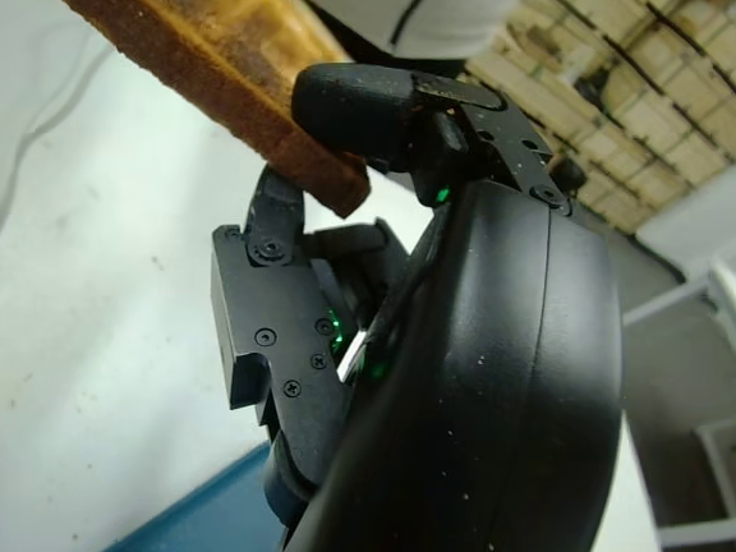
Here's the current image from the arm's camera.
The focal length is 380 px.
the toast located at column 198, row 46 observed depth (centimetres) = 9.4
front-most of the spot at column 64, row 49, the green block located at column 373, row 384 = Not found.
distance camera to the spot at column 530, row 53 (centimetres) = 351.2
